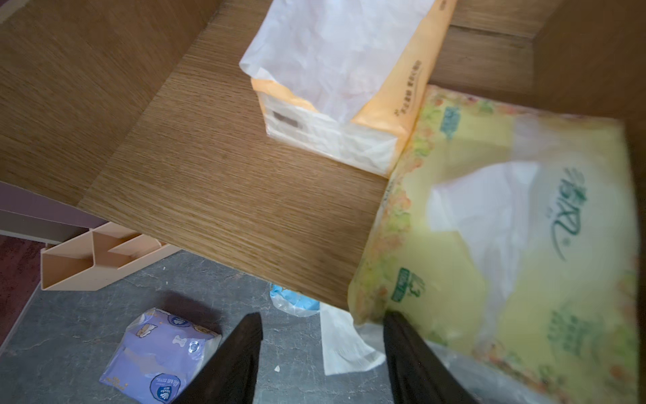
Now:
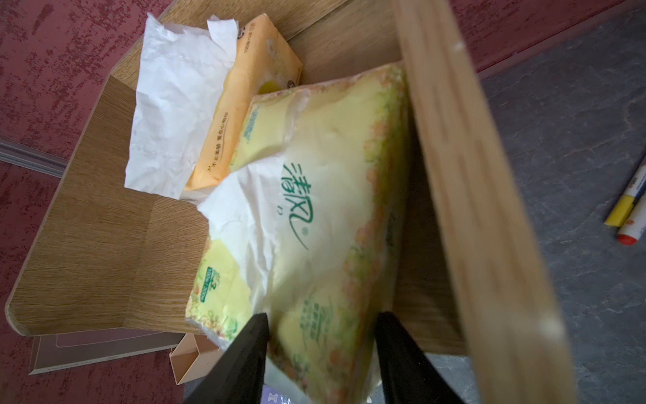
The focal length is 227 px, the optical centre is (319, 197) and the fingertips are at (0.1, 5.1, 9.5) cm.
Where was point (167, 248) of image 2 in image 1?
[188, 144]
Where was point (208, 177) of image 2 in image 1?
[391, 121]
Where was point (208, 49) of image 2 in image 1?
out of view
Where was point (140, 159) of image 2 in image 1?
[288, 43]
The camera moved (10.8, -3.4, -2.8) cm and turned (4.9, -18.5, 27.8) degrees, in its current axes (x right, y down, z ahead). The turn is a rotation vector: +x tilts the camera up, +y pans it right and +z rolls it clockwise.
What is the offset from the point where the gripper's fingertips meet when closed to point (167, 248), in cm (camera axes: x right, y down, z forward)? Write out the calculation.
In image 1: (188, 144)
Lens distortion: small
Without the rotation = (188, 144) rotated by (-4.9, 18.5, -27.8) degrees = (267, 211)
Disparity in x = 267 - 167 = 100 px
Pixels from centre = 267 - 319 = -52 px
Depth = (focal length * move right - pixels from centre * move ahead) / disparity = (227 * 10.8 - (-52) * (-2.8)) / 100 = (2451.6 - 145.6) / 100 = 2306 / 100 = 23.1 cm
Right of the camera ≈ -15.5 cm
Down from the camera ≈ 4.8 cm
From the fingertips = (right, down, depth) - fingertips = (-15.5, 4.8, 23.1) - (0.1, 5.1, 9.5) = (-15.6, -0.3, 13.6) cm
Between the fingers? no
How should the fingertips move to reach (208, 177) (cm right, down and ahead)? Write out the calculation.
In image 1: (391, 121)
Lens distortion: small
Without the rotation = (391, 121) rotated by (-4.9, 18.5, -27.8) degrees = (429, 87)
Disparity in x = 429 - 208 = 221 px
Pixels from centre = 429 - 319 = 110 px
Depth = (focal length * move right - pixels from centre * move ahead) / disparity = (227 * 10.8 - 110 * (-2.8)) / 221 = (2451.6 - (-308)) / 221 = 2759.6 / 221 = 12.5 cm
Right of the camera = (x - centre x) * depth / focal length = (208 - 319) * 12.5 / 227 = -6.1 cm
Down from the camera = (y - centre y) * depth / focal length = (177 - 197) * 12.5 / 227 = -1.1 cm
From the fingertips = (right, down, depth) - fingertips = (-6.1, -1.1, 12.5) - (0.1, 5.1, 9.5) = (-6.2, -6.2, 3.0) cm
Between the fingers? no
